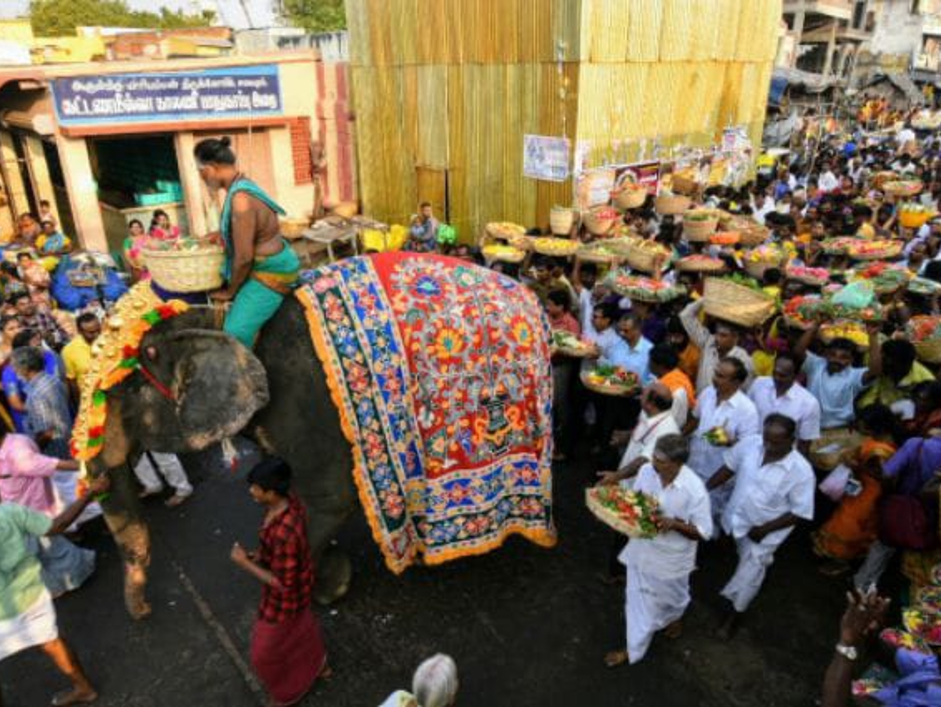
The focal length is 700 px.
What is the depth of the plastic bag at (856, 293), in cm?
570.7
